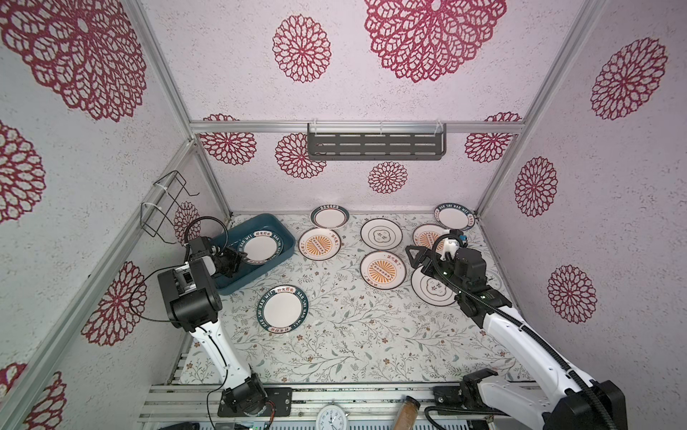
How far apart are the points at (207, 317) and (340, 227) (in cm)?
68.0
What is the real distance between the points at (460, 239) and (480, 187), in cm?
63.2
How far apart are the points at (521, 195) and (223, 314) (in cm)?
118.3
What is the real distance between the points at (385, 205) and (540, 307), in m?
0.714
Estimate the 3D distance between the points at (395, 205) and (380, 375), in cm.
75.7
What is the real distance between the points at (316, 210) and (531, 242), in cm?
86.5
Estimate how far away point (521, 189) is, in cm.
101.7
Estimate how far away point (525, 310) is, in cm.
99.2
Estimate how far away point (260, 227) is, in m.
1.169
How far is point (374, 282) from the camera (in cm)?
100.0
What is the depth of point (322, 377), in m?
0.798
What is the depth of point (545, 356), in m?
0.463
